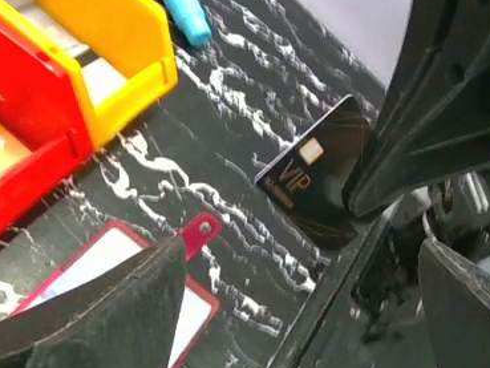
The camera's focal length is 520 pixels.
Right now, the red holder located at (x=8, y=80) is 29.4 cm from the gripper tips.
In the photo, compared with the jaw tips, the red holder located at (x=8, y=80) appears higher.
